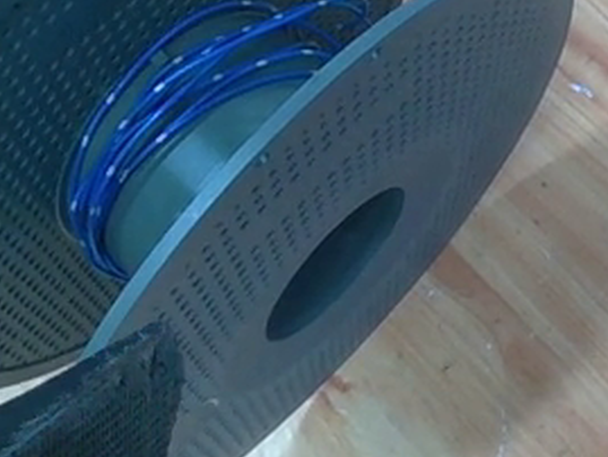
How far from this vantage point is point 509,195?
0.37 metres

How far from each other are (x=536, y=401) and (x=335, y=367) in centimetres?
7.5

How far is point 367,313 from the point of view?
12.97 inches

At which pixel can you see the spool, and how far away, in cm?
(190, 116), 24.3 cm

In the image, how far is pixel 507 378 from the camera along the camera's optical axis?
0.35m

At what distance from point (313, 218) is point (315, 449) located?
0.17 m

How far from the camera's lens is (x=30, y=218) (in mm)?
253

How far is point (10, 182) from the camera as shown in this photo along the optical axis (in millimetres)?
241

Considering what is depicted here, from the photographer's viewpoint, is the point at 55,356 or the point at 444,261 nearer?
the point at 55,356

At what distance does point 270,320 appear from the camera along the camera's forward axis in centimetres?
26.3

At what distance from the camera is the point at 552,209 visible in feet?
1.19

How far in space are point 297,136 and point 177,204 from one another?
0.07 meters

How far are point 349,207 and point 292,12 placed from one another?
0.178 ft

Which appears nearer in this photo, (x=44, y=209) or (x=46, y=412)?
(x=46, y=412)

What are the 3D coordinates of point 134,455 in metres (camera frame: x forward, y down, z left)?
(0.132, 0.030, 0.021)

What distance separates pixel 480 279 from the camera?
363 millimetres

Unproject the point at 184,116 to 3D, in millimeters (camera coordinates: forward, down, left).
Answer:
(243, -27, 28)

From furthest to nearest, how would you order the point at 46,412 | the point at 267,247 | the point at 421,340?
the point at 421,340 → the point at 267,247 → the point at 46,412
